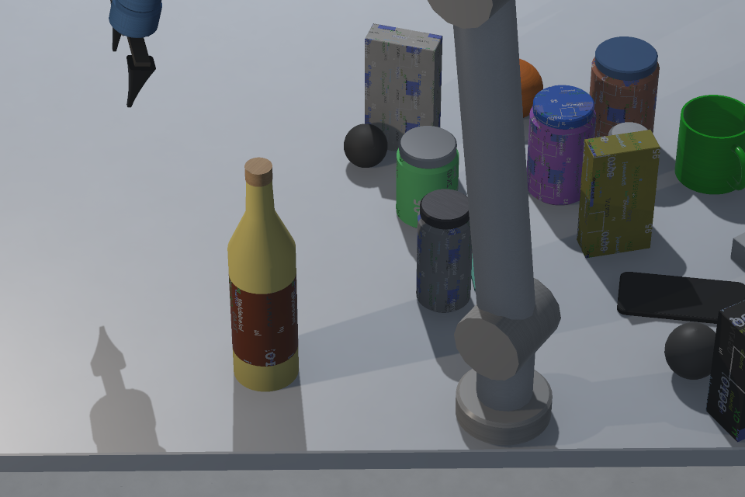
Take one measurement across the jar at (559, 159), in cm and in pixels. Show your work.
Actual span ≈ 15.1 cm
Endpoints: (557, 205), (564, 86)
Span in pixels = sqrt((564 - 557)^2 + (205 - 86)^2) = 119 px
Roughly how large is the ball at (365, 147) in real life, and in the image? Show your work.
Actual span ≈ 5.5 cm
Endpoints: (365, 123), (365, 167)
Span in pixels = 167 - 123 = 44 px
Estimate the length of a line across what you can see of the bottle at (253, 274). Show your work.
Actual span ≈ 7.4 cm
Endpoints: (229, 276), (296, 273)
Span in pixels = sqrt((296 - 229)^2 + (276 - 273)^2) = 67 px
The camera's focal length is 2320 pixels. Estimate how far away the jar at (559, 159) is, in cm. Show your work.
Depth = focal length * actual span / span in pixels = 2320 * 15.1 / 119 = 294.4 cm
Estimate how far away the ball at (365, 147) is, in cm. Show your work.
Depth = focal length * actual span / span in pixels = 2320 * 5.5 / 44 = 290.0 cm
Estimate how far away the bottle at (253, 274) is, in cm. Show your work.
Depth = focal length * actual span / span in pixels = 2320 * 7.4 / 67 = 256.2 cm
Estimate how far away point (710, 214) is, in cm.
292.4
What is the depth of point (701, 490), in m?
3.777
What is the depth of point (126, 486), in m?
3.782
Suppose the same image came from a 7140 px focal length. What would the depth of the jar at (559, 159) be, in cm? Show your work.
Depth = focal length * actual span / span in pixels = 7140 * 15.1 / 119 = 906.0 cm
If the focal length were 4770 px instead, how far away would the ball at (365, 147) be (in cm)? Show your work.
Depth = focal length * actual span / span in pixels = 4770 * 5.5 / 44 = 596.2 cm
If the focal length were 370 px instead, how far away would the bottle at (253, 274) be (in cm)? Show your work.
Depth = focal length * actual span / span in pixels = 370 * 7.4 / 67 = 40.9 cm
